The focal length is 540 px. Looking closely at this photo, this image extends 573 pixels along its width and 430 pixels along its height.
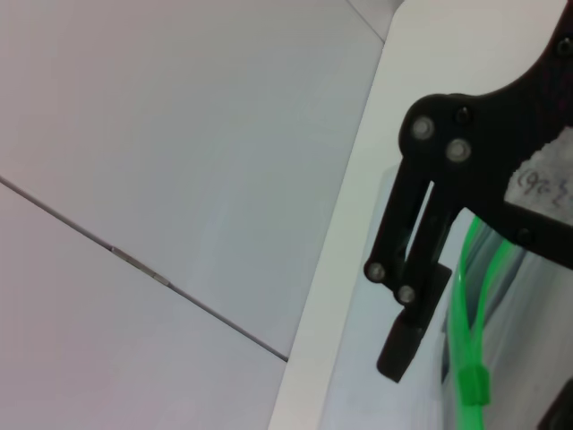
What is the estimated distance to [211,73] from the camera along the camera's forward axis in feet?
1.51

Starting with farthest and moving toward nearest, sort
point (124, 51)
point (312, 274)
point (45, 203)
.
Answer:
point (312, 274)
point (124, 51)
point (45, 203)

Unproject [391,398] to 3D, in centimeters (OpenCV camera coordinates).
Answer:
(7.0, 11.4, 34.5)

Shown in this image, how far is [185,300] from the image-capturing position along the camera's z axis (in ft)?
1.31

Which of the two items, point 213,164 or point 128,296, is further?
point 213,164

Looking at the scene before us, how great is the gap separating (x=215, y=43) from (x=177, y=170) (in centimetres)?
12.8

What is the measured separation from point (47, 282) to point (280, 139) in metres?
0.24

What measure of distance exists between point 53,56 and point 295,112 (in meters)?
0.23

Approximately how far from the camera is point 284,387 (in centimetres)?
43.4

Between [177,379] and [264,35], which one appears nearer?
[177,379]

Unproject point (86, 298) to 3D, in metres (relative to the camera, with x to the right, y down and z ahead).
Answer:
(-0.124, 0.052, 0.350)

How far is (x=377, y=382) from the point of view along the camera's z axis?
1.186 feet

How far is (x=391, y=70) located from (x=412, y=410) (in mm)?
406

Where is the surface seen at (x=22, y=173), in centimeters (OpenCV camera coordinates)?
(-15.9, -2.7, 34.0)

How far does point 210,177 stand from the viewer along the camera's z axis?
1.433 feet

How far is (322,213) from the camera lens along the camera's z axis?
0.52 m

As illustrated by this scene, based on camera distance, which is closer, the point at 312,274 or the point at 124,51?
the point at 124,51

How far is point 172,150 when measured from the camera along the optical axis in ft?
1.37

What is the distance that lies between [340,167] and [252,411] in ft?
0.83

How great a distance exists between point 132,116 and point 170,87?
0.152ft

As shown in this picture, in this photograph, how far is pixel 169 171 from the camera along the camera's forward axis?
412 millimetres

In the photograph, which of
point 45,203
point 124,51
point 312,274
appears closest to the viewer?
point 45,203

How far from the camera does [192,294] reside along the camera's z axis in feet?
1.32
